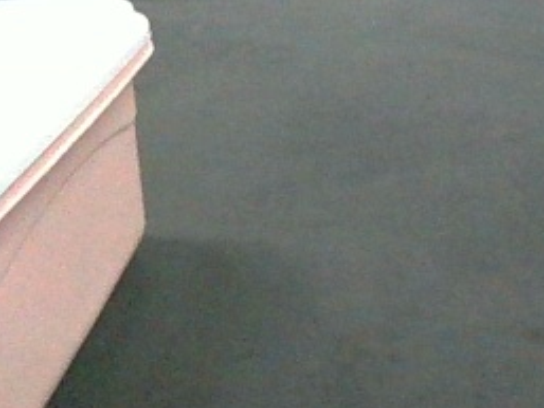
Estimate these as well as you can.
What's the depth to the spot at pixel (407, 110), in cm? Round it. Seen from the camera, the spot at pixel (407, 110) lies at a depth of 84 centimetres.
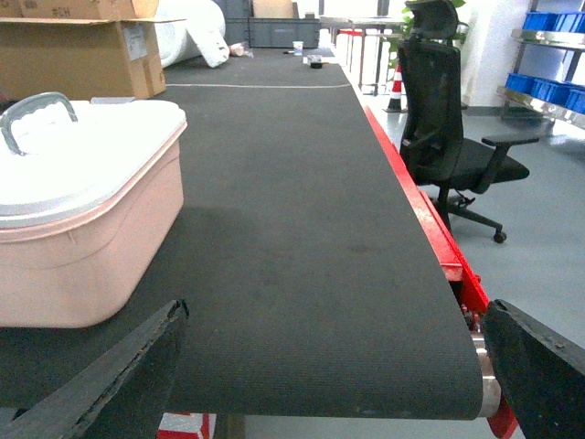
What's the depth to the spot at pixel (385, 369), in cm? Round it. Seen from the camera, the spot at pixel (385, 369) lies at a depth of 35 centimetres.
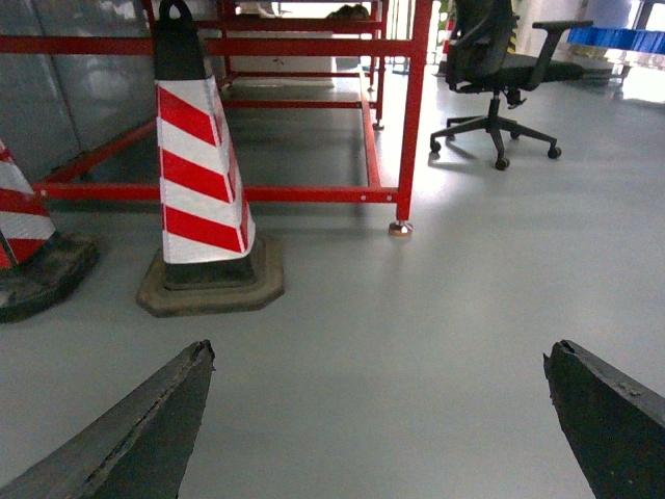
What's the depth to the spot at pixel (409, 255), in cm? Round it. Seen from the camera, the spot at pixel (409, 255) lies at a depth of 127 centimetres.
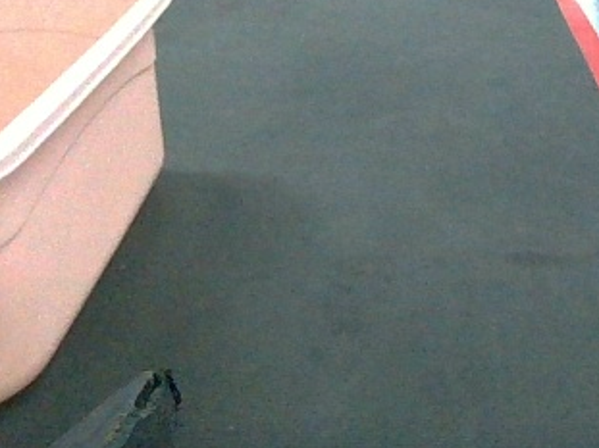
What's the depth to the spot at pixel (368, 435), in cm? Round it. Seen from the camera, the spot at pixel (368, 435) lies at a depth of 38 centimetres.
